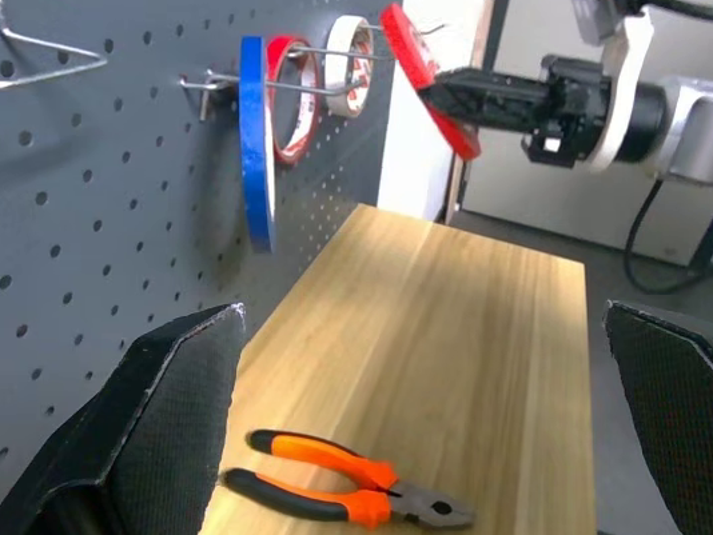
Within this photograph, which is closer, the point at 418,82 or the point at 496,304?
the point at 418,82

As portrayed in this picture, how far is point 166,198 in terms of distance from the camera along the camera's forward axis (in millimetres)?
281

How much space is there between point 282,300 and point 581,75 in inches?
12.17

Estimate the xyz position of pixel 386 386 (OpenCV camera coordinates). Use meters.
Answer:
(0.024, 0.096, 0.423)

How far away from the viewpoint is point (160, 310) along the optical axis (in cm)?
30.5

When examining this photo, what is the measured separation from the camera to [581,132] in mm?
328

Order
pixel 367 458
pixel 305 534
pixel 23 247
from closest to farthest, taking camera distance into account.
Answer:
pixel 23 247
pixel 305 534
pixel 367 458

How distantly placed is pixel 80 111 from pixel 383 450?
0.282 m

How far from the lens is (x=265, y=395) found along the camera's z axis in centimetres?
40.3

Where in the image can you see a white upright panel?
(418, 164)

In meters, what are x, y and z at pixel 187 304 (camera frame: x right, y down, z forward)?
(-0.105, 0.024, 0.332)

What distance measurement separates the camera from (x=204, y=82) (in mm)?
284

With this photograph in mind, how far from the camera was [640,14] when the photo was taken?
306mm

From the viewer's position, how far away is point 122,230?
256mm

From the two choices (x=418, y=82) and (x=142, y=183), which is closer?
(x=142, y=183)

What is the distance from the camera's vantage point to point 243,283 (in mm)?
403

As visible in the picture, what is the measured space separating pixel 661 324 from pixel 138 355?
0.268ft

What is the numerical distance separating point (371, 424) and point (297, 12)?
0.973ft
